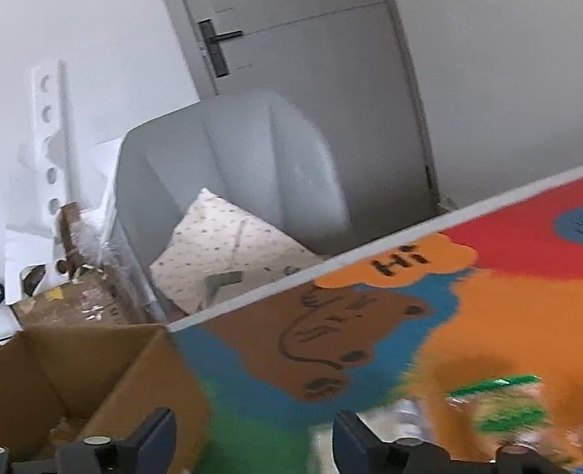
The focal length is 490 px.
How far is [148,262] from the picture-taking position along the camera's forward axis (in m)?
0.964

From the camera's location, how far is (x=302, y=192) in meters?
1.040

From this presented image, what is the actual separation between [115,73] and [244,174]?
3.056 feet

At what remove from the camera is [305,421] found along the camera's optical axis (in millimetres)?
324

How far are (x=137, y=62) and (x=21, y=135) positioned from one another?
51.5 centimetres

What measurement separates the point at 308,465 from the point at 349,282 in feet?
0.739

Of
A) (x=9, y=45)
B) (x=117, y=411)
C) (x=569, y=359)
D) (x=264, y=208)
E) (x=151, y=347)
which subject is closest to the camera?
(x=117, y=411)

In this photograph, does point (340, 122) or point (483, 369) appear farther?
point (340, 122)

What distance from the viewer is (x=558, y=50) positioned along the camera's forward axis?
107.3cm

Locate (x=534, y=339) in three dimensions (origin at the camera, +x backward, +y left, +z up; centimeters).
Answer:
(-33.2, -18.4, -7.1)

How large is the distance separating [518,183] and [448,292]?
1.242 metres

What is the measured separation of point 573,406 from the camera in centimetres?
26.3

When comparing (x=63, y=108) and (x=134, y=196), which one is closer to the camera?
(x=134, y=196)

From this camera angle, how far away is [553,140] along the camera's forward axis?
48.63 inches

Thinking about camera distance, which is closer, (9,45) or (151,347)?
(151,347)

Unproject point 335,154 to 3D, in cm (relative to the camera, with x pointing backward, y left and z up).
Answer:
(-197.8, -18.0, 33.5)

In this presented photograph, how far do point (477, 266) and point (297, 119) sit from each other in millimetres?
647

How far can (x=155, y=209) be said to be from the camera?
1001 mm

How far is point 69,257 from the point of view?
5.209ft

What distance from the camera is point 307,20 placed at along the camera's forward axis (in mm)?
1774

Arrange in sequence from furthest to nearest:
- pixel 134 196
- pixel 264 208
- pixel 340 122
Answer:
pixel 340 122
pixel 264 208
pixel 134 196

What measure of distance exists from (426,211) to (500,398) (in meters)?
1.968

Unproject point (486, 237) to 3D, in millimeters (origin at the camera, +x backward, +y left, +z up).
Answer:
(-491, -205, 3)
